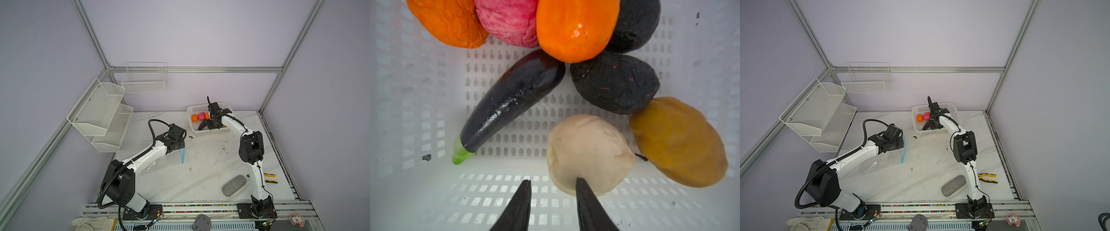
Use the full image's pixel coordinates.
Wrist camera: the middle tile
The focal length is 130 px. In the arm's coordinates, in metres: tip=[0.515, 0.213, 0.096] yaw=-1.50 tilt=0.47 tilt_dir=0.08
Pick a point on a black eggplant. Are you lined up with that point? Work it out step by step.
Black eggplant: pixel (514, 100)
Spot straight below the gripper: (551, 176)
Gap right in the picture ~ -0.035 m
Gap up in the picture ~ 0.061 m
Picture right, in the arm's axes = (cos(yaw), sin(yaw)) = (cos(-1.50), sin(-1.50)) = (0.071, -0.997)
Picture up, in the arm's axes = (-sin(yaw), cos(yaw)) = (0.997, 0.071)
Move = gap right * picture right + gap up * picture up = -0.035 * (0.071, -0.997) + 0.061 * (0.997, 0.071) = (0.058, 0.039) m
Goal = tip + move = (0.515, 0.213) + (0.058, 0.039) = (0.573, 0.252) m
Distance to move = sqrt(0.058**2 + 0.039**2) = 0.070 m
Lined up (within 0.02 m)? 0.070 >= 0.02, so no
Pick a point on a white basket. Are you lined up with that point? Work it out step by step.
White basket: pixel (410, 100)
Spot straight below the gripper: (551, 176)
Gap right in the picture ~ -0.123 m
Gap up in the picture ~ 0.059 m
Picture right, in the arm's axes = (cos(yaw), sin(yaw)) = (cos(-1.50), sin(-1.50)) = (0.071, -0.997)
Picture up, in the arm's axes = (-sin(yaw), cos(yaw)) = (0.997, 0.071)
Move = gap right * picture right + gap up * picture up = -0.123 * (0.071, -0.997) + 0.059 * (0.997, 0.071) = (0.050, 0.127) m
Goal = tip + move = (0.515, 0.213) + (0.050, 0.127) = (0.565, 0.340) m
Distance to move = sqrt(0.050**2 + 0.127**2) = 0.136 m
Lined up (within 0.02 m)? 0.136 >= 0.02, so no
